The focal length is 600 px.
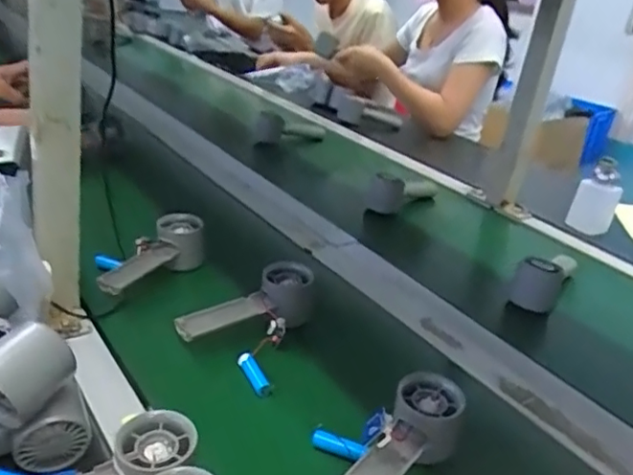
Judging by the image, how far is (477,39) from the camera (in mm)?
1294

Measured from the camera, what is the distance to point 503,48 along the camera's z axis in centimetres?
133.3

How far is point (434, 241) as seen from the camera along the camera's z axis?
1.094m

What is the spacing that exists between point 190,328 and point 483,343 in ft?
1.063

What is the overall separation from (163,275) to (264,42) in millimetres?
1470

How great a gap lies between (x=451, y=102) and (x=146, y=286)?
0.948m

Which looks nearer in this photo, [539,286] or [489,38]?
[539,286]

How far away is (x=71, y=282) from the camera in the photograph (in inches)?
28.86

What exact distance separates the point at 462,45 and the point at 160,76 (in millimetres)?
785

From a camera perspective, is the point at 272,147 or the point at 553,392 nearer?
the point at 553,392

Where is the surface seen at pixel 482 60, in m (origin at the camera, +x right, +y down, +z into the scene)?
(0.367, -0.391, 1.326)

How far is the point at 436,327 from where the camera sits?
0.689m

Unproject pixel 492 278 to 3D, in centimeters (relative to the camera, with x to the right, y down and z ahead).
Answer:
(31.7, 7.3, 107.9)

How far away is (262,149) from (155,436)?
770mm

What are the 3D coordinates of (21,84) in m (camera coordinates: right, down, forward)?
(-0.477, -0.247, 0.971)

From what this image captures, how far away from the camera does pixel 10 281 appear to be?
524 millimetres

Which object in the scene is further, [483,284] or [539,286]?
[483,284]

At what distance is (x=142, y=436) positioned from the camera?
437mm

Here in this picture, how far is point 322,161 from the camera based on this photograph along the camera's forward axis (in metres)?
1.280

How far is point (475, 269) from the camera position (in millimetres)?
1084

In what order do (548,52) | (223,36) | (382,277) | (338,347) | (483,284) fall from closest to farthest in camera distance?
(338,347), (382,277), (548,52), (483,284), (223,36)

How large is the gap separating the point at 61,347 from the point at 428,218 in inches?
29.32

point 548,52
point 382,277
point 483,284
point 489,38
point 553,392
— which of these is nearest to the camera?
point 553,392
